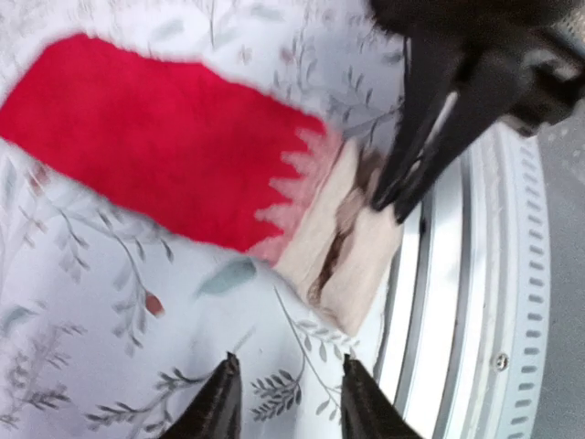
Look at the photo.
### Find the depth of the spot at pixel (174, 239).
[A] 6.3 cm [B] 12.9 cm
B

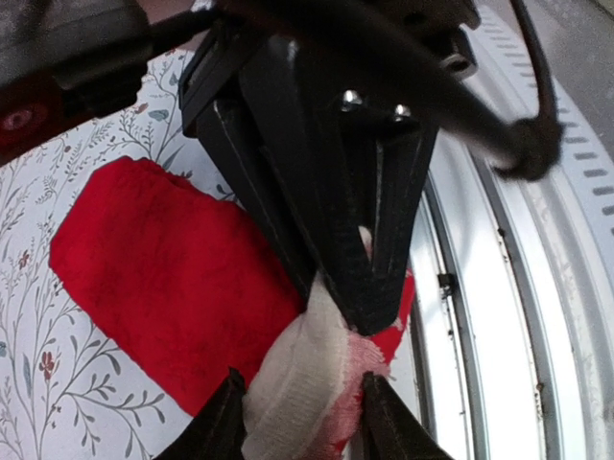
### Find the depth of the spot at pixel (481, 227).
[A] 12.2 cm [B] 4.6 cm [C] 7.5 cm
A

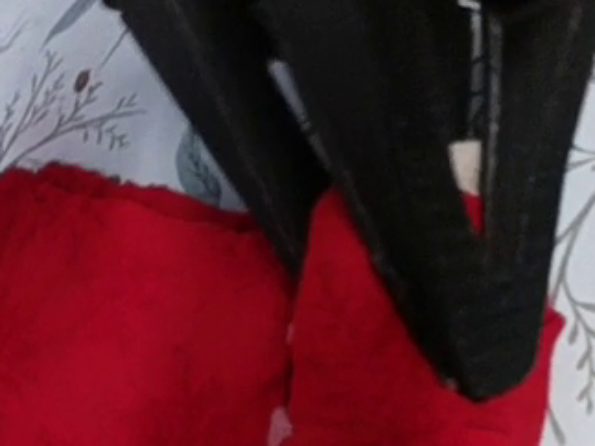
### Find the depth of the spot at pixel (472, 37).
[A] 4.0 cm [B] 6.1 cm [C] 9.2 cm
C

